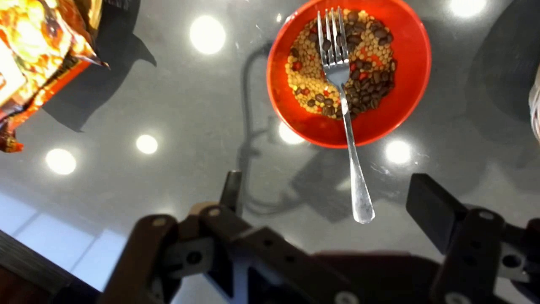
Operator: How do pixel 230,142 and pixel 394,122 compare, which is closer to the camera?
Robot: Pixel 394,122.
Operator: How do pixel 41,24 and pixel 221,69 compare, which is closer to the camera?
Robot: Pixel 41,24.
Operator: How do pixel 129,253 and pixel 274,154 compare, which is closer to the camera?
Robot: Pixel 129,253.
